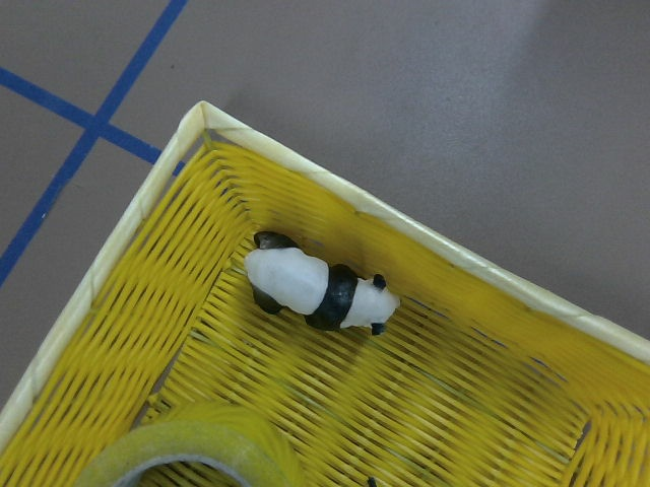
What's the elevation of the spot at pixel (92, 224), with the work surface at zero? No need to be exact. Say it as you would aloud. zero centimetres
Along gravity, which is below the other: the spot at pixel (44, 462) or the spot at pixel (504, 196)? the spot at pixel (504, 196)
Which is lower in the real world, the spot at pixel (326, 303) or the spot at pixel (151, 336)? the spot at pixel (151, 336)
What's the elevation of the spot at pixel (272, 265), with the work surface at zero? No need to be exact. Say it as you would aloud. four centimetres
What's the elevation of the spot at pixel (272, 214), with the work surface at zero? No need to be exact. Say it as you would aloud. two centimetres
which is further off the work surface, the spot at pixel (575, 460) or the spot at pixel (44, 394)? the spot at pixel (44, 394)
